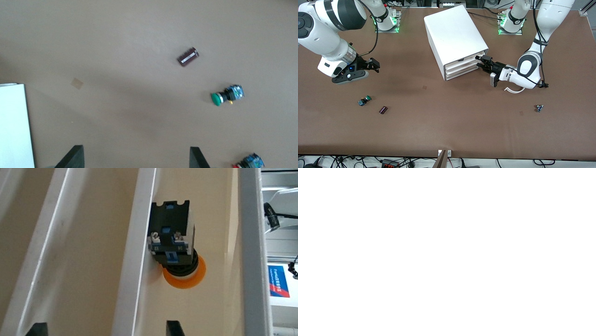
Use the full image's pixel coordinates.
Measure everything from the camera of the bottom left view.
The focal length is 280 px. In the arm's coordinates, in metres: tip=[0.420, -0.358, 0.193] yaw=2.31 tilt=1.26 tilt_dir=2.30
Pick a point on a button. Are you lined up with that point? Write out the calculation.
Button: at (182, 262)
Where the gripper would land if it went straight down: (108, 333)
Gap right in the image ≈ 0.048 m
Gap up in the image ≈ 0.035 m
Image right, in the arm's axes = (cos(yaw), sin(yaw)) = (cos(2.31), sin(2.31)) = (-0.674, 0.739)
Image up, in the arm's axes = (-sin(yaw), cos(yaw)) = (-0.739, -0.674)
Move = gap right · image right + gap up · image up = 0.048 · (-0.674, 0.739) + 0.035 · (-0.739, -0.674) = (-0.058, 0.012) m
New position = tip + move = (0.420, -0.358) + (-0.058, 0.012) = (0.362, -0.346) m
Distance to move = √((-0.058)² + 0.012²) = 0.059 m
Lined up (within 0.02 m)? 0.059 ≥ 0.02, so no
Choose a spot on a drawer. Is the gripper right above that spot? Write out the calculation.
Drawer: at (219, 183)
Where the gripper would land if it went straight down: (108, 333)
Gap right in the image ≈ 0.118 m
Gap up in the image ≈ 0.093 m
Image right, in the arm's axes = (cos(yaw), sin(yaw)) = (cos(2.31), sin(2.31)) = (-0.674, 0.739)
Image up, in the arm's axes = (-sin(yaw), cos(yaw)) = (-0.739, -0.674)
Move = gap right · image right + gap up · image up = 0.118 · (-0.674, 0.739) + 0.093 · (-0.739, -0.674) = (-0.148, 0.025) m
New position = tip + move = (0.420, -0.358) + (-0.148, 0.025) = (0.272, -0.333) m
Distance to move = √((-0.148)² + 0.025²) = 0.150 m
Lined up (within 0.02 m)? 0.150 ≥ 0.02, so no
